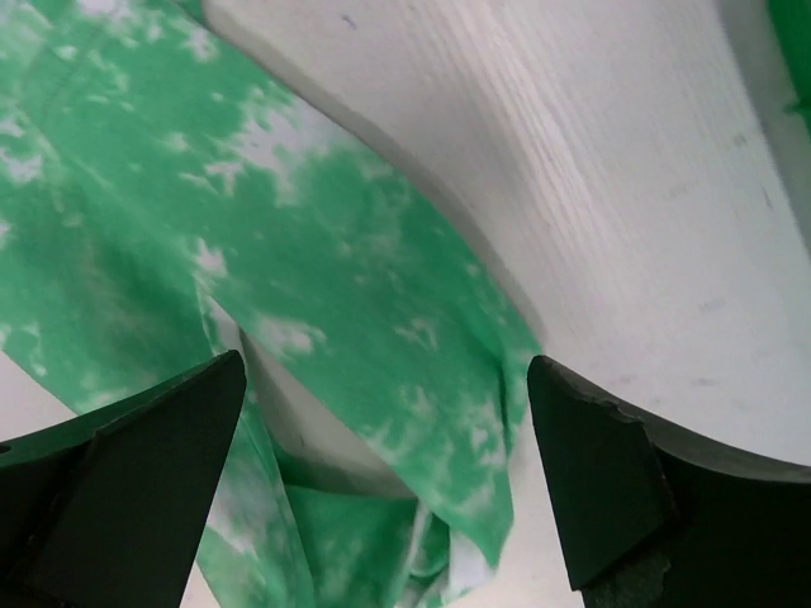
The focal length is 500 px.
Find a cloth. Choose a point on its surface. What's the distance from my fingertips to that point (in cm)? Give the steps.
Where the fingertips would meet: pixel (384, 366), depth ≈ 14.9 cm
Cloth: pixel (186, 209), depth ≈ 20.7 cm
Forward = object depth - fingertip depth = 20.7 - 14.9 = 5.8 cm
Right of the fingertips ≈ -8.5 cm
Down from the fingertips ≈ -5.9 cm
Straight-line distance = √(forward² + right² + down²) = √(5.8² + (-8.5)² + (-5.9)²) = 11.9 cm
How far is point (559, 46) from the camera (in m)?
0.210
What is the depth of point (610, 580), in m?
0.094
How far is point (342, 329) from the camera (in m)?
0.217
